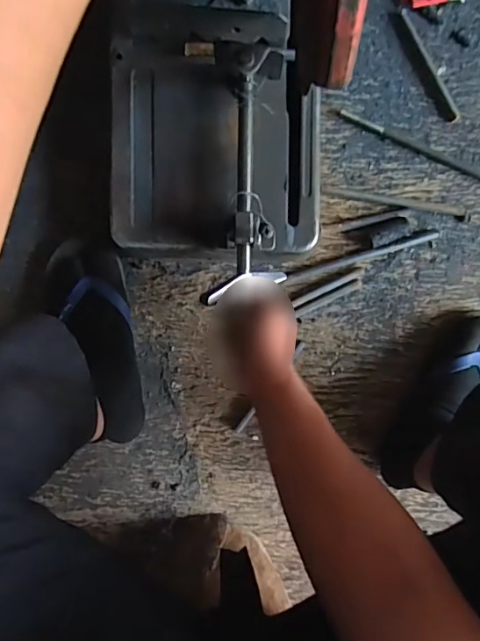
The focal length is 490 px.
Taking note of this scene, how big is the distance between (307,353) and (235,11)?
0.428m

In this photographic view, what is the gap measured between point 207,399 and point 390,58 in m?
0.524

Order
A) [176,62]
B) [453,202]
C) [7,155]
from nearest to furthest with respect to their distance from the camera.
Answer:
[7,155] → [176,62] → [453,202]

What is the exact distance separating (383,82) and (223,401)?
48.6 cm

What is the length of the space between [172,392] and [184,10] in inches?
18.50

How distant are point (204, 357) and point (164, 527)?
0.787 feet

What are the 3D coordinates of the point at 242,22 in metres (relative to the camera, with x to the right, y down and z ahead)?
(0.004, -0.349, 0.586)

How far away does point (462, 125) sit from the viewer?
0.657m

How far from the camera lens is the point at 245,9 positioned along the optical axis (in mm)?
586

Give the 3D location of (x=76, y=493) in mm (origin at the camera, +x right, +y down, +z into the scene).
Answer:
(-222, 238, 676)

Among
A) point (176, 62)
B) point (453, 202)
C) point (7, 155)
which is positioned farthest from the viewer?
point (453, 202)

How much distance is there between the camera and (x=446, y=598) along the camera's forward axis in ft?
0.931

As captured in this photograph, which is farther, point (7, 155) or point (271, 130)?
point (271, 130)

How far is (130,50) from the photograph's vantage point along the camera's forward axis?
59.6 cm

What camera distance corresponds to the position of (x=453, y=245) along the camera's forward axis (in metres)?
0.656

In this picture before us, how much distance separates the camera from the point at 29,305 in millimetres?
663

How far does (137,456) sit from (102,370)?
0.142 meters

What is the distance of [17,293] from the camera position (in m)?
0.674

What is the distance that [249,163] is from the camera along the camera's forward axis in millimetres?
566

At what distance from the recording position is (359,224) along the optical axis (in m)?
0.654

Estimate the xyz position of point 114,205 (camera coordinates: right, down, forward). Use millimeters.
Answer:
(-149, -138, 603)

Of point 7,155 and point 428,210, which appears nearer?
point 7,155

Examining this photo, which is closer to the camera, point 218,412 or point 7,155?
point 7,155
